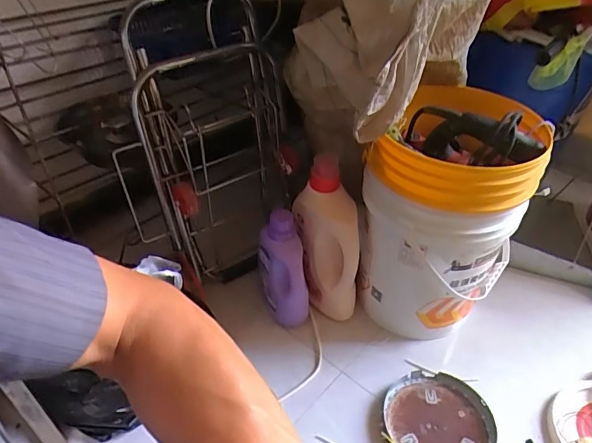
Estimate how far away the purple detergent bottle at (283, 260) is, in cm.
98.6
